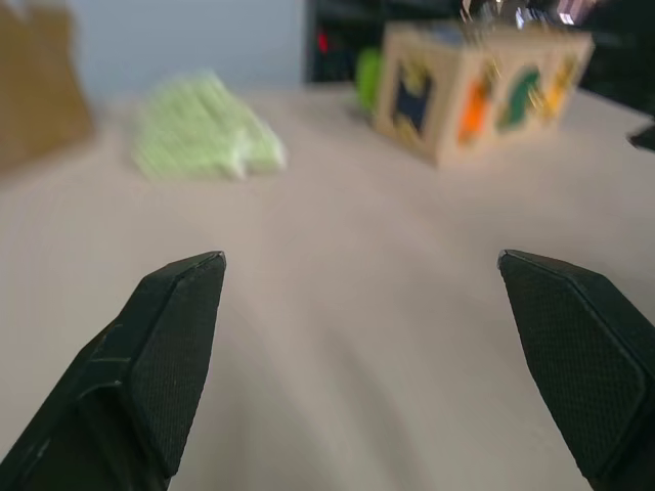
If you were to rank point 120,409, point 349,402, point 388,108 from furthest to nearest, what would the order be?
point 388,108 → point 349,402 → point 120,409

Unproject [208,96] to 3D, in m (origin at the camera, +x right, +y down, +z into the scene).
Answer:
(-0.122, -0.154, 0.409)

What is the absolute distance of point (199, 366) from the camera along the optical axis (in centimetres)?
8.1

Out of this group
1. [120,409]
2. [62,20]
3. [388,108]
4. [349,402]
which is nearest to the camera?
[120,409]

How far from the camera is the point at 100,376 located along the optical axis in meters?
0.057

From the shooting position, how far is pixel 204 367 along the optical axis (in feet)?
0.279

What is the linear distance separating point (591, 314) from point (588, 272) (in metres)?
0.013

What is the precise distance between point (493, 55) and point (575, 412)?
16.92 inches

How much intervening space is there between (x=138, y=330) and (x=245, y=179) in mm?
362

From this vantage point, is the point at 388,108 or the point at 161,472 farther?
the point at 388,108

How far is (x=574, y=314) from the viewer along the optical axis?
71 millimetres

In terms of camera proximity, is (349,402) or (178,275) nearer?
(178,275)

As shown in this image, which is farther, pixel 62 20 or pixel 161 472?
pixel 62 20

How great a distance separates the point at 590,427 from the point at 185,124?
1.342 ft

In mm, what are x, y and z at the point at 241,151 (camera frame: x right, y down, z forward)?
(-88, -97, 410)

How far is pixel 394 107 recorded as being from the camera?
1.559ft

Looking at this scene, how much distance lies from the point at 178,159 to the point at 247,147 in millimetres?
69

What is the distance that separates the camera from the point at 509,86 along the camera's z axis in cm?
45.3

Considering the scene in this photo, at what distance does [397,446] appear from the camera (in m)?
0.186

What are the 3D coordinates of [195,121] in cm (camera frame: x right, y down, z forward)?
(-13.1, -12.6, 40.0)

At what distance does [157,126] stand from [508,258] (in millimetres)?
397

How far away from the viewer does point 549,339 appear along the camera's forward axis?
3.14 inches

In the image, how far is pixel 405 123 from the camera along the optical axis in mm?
469
